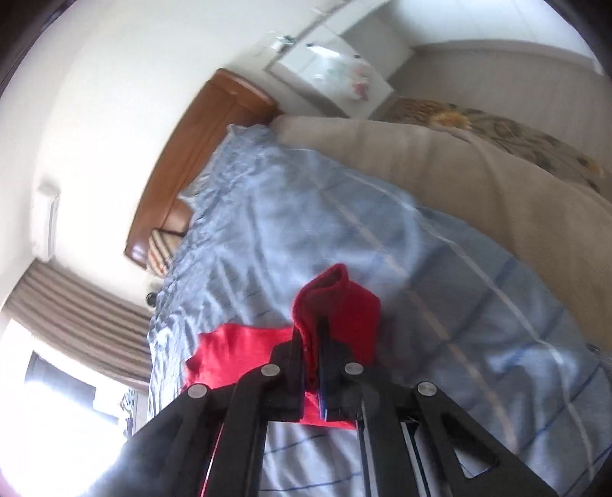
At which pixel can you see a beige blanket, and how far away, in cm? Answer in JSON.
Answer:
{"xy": [477, 172], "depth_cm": 20.8}

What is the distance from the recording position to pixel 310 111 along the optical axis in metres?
1.57

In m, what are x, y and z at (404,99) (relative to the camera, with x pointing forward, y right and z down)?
(1.237, 0.659, -1.128)

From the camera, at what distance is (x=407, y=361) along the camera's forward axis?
0.522 ft

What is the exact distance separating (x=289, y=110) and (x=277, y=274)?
1.67 metres

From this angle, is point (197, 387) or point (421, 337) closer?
point (197, 387)

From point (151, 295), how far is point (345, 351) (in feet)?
8.25

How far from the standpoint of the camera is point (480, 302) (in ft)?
0.45

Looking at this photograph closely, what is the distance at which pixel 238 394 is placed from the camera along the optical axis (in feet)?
0.21

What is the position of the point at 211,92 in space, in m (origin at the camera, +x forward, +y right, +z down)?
(1.224, -0.680, -1.192)

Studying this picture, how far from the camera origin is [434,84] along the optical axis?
1065 mm

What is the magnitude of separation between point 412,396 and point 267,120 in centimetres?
175.0

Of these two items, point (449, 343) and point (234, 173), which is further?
point (234, 173)

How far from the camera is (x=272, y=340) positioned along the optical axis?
312mm

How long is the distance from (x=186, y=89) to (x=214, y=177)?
798mm

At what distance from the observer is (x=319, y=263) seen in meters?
0.28

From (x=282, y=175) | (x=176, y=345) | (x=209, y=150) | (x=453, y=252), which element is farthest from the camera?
(x=209, y=150)

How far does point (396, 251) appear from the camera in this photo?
8.42 inches

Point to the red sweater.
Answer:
[337, 301]
